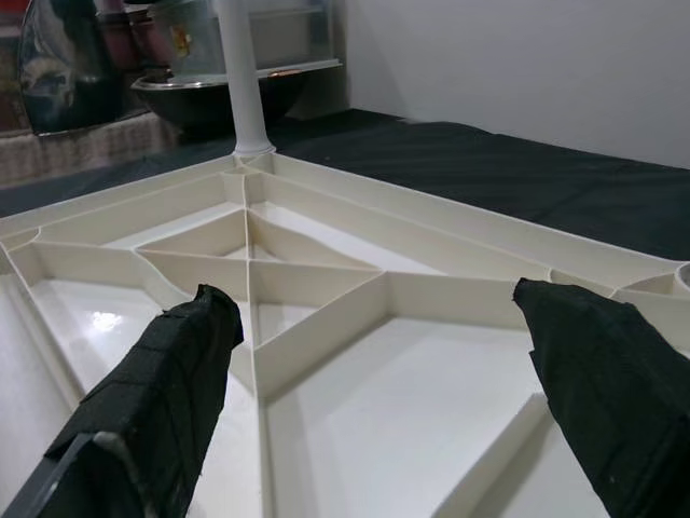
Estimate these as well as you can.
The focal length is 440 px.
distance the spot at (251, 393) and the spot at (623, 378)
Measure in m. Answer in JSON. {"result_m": 0.187}
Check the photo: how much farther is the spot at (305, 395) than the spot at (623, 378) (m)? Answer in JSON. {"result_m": 0.155}
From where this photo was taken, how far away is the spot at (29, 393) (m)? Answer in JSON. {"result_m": 0.201}
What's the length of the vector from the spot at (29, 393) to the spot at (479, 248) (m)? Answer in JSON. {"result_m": 0.267}
